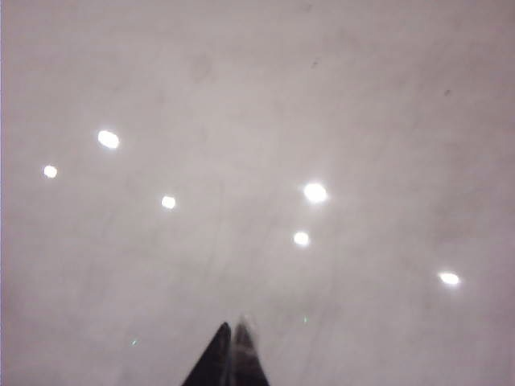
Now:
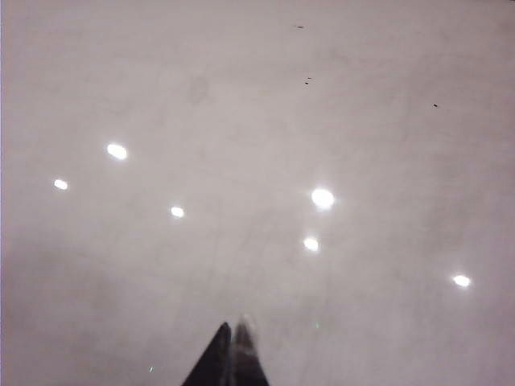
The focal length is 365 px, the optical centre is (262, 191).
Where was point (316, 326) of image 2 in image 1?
[315, 317]
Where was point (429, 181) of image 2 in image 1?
[436, 173]
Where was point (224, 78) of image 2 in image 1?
[227, 57]
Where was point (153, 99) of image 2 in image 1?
[152, 76]
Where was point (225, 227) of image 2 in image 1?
[225, 214]
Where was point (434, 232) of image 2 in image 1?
[438, 227]
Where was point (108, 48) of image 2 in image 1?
[105, 20]
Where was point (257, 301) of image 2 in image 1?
[256, 290]
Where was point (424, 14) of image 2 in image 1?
out of view
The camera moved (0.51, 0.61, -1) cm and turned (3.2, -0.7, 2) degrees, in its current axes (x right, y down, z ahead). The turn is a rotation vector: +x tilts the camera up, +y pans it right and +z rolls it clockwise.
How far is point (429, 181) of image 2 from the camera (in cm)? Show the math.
Match in image 1: (436, 173)
Lens distortion: small
Without the rotation = (436, 173) rotated by (-3.2, 0.7, -2) degrees = (441, 187)
Disparity in x = 441 - 429 = 12 px
Pixels from centre = 441 - 262 = 179 px
Depth = (focal length * move right - pixels from centre * move ahead) / disparity = (365 * 0.51 - 179 * (-1)) / 12 = (186.15 - (-179)) / 12 = 365.15 / 12 = 30.4 cm
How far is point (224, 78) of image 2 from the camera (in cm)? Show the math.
Match in image 1: (227, 57)
Lens distortion: small
Without the rotation = (227, 57) rotated by (-3.2, 0.7, -2) degrees = (228, 81)
Disparity in x = 228 - 224 = 4 px, too small to triangulate
Estimated depth ≈ 36.1 cm
